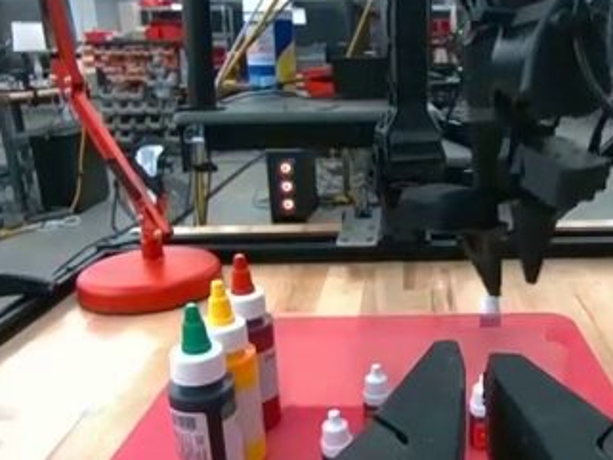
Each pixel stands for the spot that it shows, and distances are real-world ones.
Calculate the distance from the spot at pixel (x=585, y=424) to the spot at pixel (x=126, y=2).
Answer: Approximately 407 centimeters.
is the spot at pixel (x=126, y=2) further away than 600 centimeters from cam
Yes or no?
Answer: No.
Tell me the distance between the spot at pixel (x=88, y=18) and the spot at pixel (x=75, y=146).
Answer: Approximately 84 centimeters.
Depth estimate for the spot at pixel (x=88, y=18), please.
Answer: Approximately 382 centimeters.
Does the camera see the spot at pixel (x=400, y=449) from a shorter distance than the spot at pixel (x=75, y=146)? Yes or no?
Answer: Yes.
